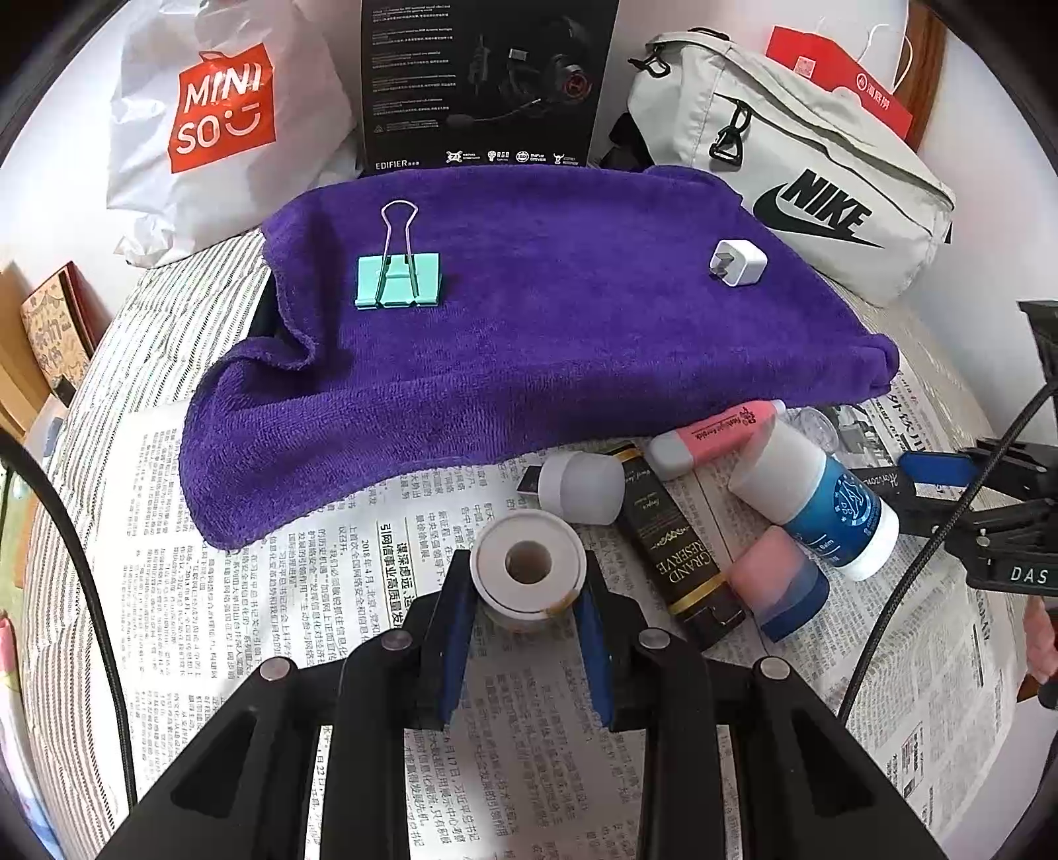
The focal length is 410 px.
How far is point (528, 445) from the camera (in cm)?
14.3
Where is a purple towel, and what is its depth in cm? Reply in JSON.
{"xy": [529, 331], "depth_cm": 18.0}
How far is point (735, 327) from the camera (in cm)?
20.3
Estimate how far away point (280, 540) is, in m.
0.12
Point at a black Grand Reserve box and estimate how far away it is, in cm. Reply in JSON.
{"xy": [675, 550], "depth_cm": 12.6}
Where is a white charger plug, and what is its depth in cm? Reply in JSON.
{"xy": [739, 262], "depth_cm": 21.3}
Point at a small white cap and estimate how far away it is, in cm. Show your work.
Location: (582, 487)
Endpoints: (538, 482), (624, 492)
Span in pixels = √((624 − 538)² + (492 − 482)²) = 87 px
Physical span ≈ 2.7 cm
Depth = focal length × physical span / span in pixels = 410 × 2.7 / 87 = 12.7 cm
